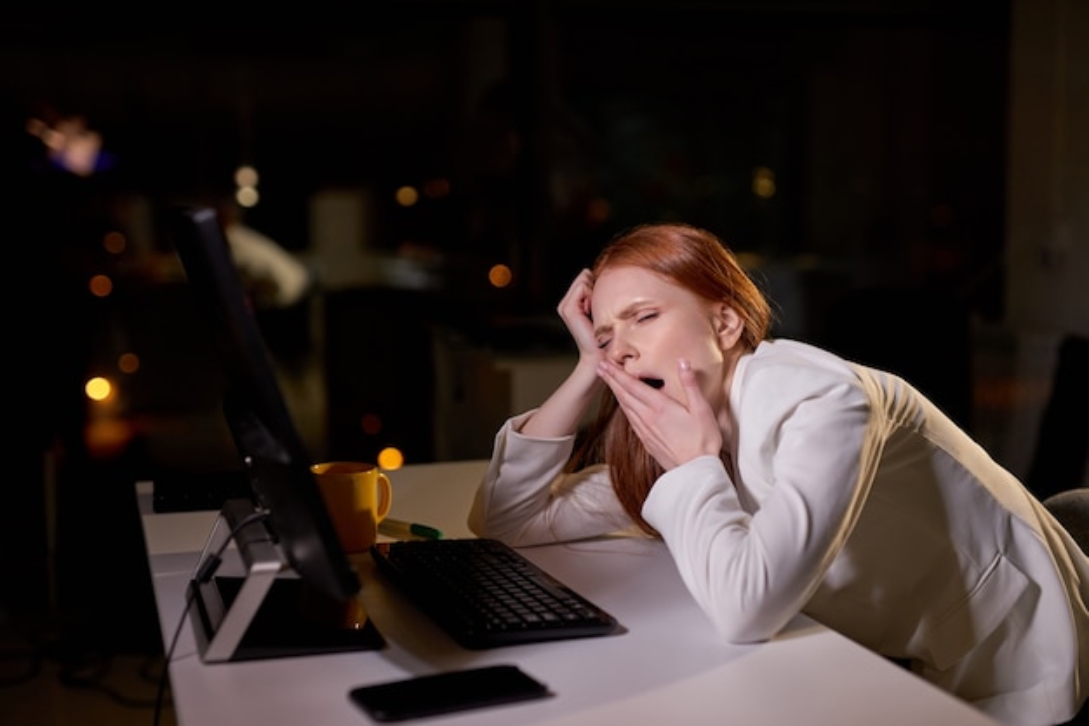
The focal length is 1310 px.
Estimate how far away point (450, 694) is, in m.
1.13
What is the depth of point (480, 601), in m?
1.38
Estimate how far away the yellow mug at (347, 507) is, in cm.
162.5
